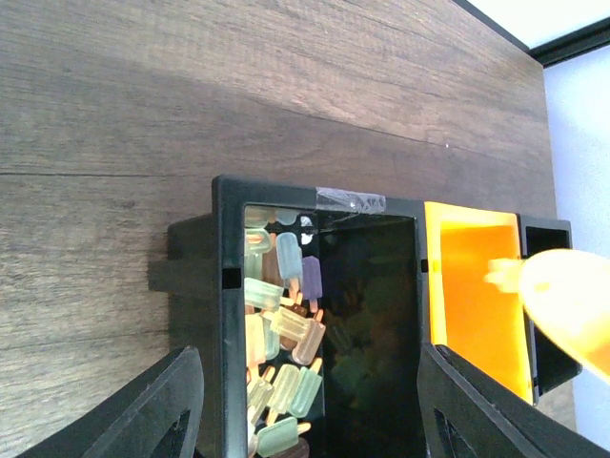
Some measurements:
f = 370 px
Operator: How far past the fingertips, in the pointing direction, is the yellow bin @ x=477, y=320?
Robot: 14.3 centimeters
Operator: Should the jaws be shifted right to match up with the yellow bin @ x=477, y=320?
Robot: yes
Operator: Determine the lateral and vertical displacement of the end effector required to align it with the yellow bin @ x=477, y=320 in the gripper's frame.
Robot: right by 12.0 centimeters / down by 9.7 centimeters
